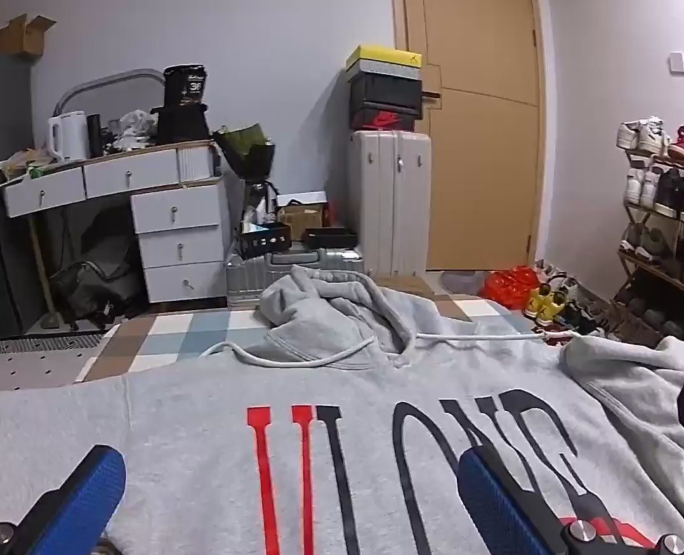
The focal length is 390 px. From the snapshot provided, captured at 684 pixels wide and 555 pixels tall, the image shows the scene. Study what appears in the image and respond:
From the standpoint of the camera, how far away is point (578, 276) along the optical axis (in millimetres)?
1732

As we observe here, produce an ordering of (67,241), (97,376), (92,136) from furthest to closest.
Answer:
1. (67,241)
2. (92,136)
3. (97,376)

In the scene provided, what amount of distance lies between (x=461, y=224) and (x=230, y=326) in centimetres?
165.2

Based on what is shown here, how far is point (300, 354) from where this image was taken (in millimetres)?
433

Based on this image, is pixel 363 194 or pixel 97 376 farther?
pixel 363 194

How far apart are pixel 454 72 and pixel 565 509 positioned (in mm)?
1901

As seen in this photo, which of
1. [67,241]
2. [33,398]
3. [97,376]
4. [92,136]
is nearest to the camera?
[33,398]

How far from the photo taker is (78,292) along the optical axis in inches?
53.10

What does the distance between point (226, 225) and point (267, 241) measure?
33.0 cm

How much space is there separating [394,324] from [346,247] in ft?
2.509

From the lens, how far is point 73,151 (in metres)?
1.122

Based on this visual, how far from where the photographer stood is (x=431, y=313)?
0.514m

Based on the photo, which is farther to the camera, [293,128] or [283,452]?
[293,128]

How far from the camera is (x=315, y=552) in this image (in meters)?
0.212

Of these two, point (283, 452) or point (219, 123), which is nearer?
point (283, 452)

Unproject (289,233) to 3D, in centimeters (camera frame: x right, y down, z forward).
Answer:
(-15.8, -13.6, 118.7)

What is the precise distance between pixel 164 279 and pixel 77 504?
1.428m

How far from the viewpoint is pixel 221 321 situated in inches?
21.35

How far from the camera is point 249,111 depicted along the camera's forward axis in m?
1.606

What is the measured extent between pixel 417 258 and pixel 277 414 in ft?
3.902

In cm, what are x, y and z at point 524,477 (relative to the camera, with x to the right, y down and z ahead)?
(16.2, 16.0, 27.4)

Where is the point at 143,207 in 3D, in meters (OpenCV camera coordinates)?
(-0.691, -0.269, 1.242)

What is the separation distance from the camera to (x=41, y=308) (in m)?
1.403
